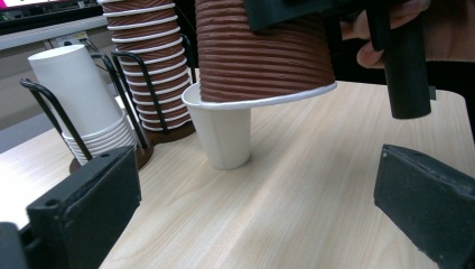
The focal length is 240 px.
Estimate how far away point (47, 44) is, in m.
1.314
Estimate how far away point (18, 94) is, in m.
1.263
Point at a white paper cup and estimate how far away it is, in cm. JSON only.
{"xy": [222, 126], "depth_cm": 24.6}
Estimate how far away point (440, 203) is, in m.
0.064
